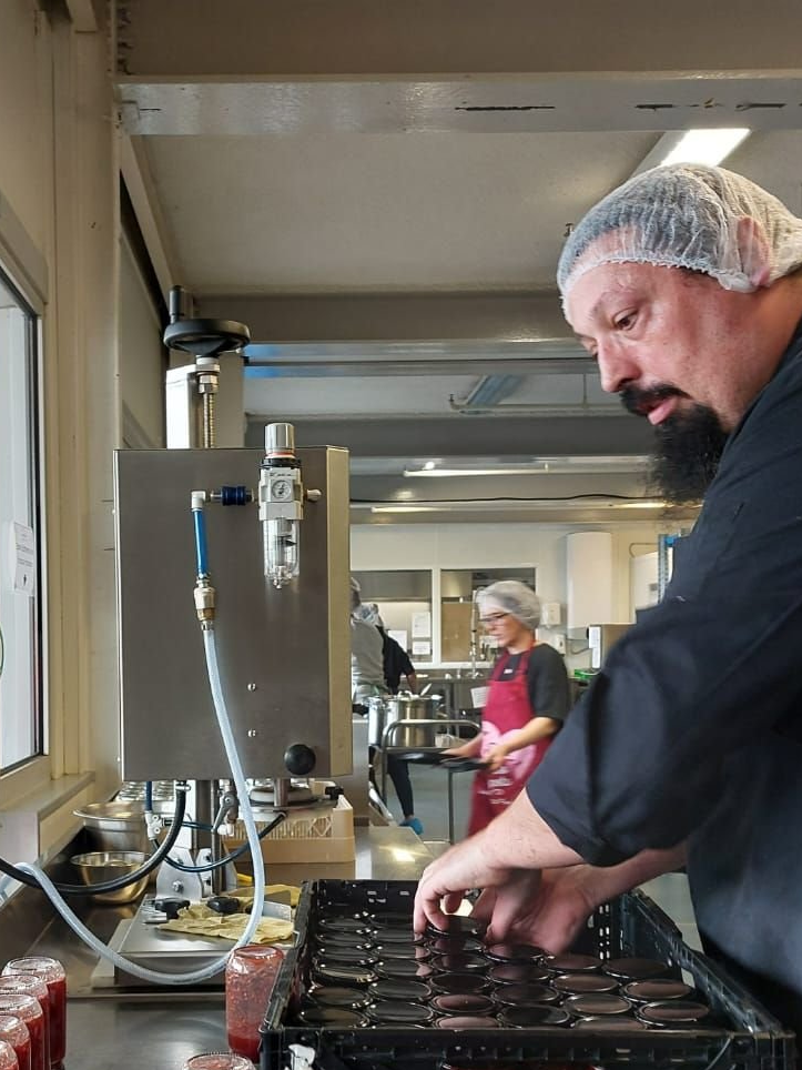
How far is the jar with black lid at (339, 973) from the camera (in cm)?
109.1
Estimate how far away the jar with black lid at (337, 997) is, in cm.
102.1
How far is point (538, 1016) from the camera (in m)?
0.967
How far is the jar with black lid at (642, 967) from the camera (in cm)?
111.9
